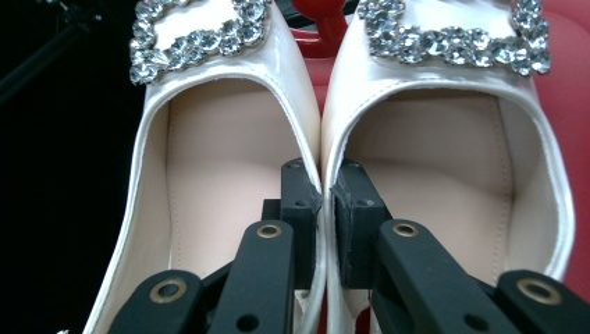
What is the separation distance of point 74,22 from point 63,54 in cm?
10.9

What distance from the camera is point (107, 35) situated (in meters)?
1.01

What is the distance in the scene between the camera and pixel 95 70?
41.52 inches

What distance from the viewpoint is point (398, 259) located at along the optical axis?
0.06m

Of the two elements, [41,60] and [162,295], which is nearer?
[162,295]

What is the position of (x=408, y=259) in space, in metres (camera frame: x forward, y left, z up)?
(0.061, -0.023, -0.019)

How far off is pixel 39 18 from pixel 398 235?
49.23 inches

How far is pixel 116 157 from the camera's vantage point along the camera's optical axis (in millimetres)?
1151

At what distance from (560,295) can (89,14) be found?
1.26 meters

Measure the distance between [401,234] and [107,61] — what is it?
4.155 feet

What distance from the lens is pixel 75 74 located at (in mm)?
1007

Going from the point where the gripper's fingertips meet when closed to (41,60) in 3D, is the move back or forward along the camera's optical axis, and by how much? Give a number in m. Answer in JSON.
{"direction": "forward", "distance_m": 0.813}

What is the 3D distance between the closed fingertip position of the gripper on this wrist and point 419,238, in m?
0.05

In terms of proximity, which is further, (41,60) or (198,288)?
(41,60)

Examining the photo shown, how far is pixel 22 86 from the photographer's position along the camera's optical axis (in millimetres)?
893

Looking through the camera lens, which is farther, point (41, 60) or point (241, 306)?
point (41, 60)

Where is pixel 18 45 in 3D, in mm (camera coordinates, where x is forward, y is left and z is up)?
(883, 808, 357)

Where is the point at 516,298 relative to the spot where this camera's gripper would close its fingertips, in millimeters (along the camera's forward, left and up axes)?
(-59, -31, -17)

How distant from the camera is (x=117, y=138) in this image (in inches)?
45.42

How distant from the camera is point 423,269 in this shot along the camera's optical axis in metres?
0.06

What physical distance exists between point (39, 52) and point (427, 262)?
1241 mm

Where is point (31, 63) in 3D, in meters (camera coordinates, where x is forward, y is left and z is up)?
(0.907, 0.794, 0.312)

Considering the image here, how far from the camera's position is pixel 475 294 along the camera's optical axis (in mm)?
52

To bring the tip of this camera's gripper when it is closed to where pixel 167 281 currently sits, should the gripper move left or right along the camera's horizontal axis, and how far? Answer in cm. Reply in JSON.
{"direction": "left", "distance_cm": 3.3}

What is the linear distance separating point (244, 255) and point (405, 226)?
3.8 cm
